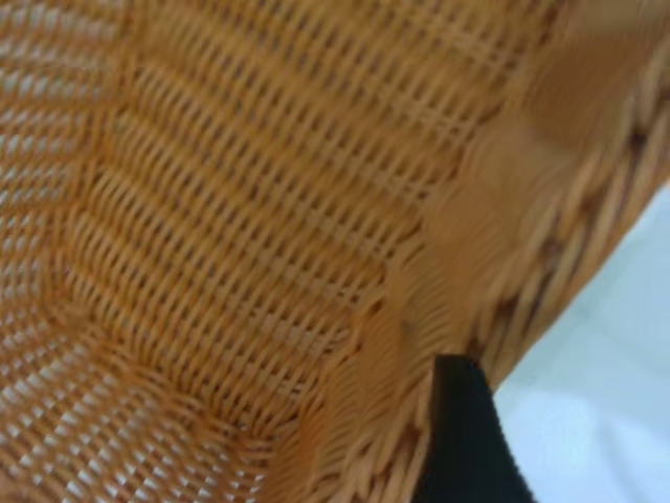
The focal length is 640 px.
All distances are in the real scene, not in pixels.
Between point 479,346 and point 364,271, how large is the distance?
0.096 meters

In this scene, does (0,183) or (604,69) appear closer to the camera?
(604,69)

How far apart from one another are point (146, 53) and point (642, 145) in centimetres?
18.3

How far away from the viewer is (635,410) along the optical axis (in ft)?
0.784

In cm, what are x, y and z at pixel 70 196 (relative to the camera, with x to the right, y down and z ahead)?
(-11.0, -2.6, 26.3)

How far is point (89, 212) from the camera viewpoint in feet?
0.872

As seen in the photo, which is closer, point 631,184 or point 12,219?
point 631,184

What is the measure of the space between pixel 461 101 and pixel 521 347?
99 millimetres

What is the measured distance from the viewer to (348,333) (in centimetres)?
24.3

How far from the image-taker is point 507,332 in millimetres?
139

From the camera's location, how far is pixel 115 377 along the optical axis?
0.271 m

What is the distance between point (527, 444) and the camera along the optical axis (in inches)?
10.07

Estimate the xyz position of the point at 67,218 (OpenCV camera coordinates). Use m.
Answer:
(-0.114, -0.017, 0.268)

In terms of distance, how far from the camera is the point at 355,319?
24.1cm

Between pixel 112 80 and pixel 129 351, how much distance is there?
4.42 inches

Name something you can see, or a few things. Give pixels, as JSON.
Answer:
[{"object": "brown basket", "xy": [242, 242]}]

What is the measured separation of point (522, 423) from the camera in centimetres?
25.4

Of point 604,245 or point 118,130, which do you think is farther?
point 118,130
